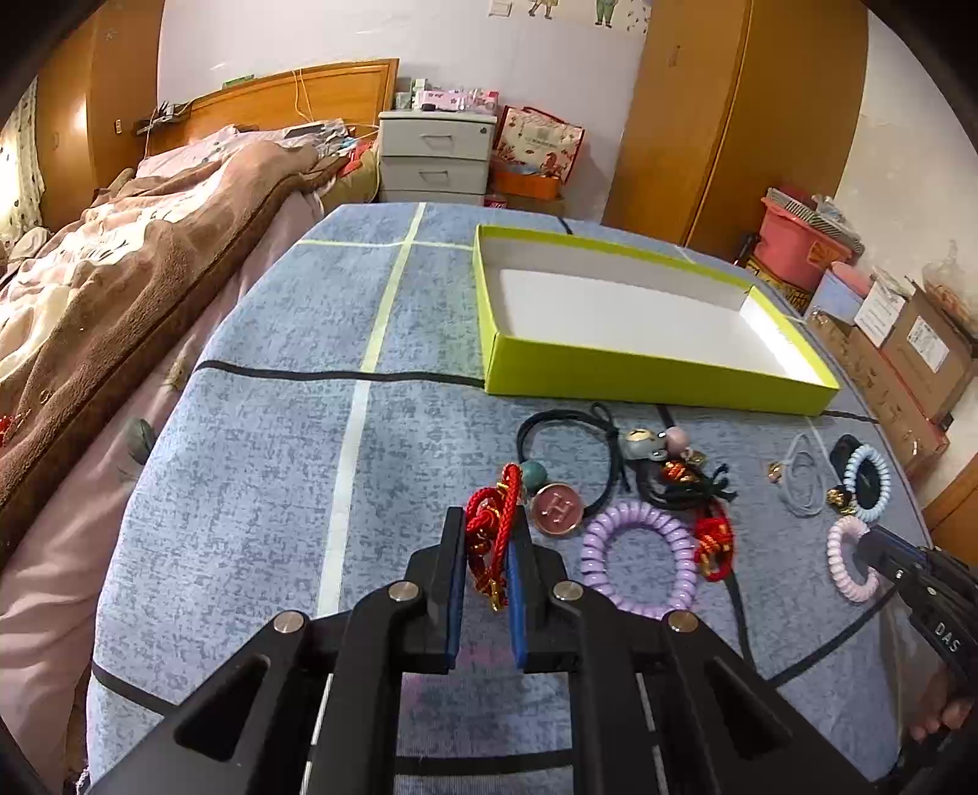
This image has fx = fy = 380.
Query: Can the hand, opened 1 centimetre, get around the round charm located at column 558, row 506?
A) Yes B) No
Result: B) No
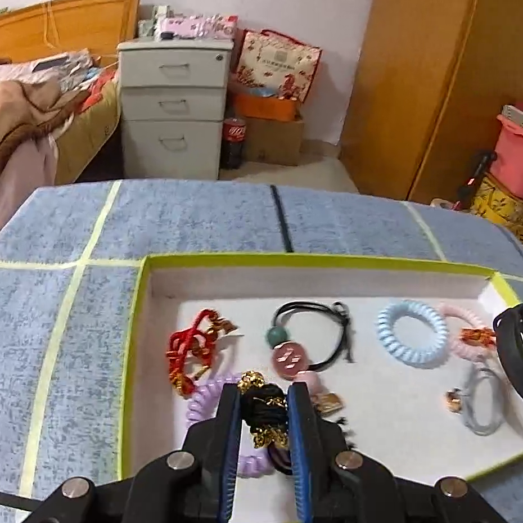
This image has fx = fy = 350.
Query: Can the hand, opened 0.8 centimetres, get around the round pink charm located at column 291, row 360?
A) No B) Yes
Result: A) No
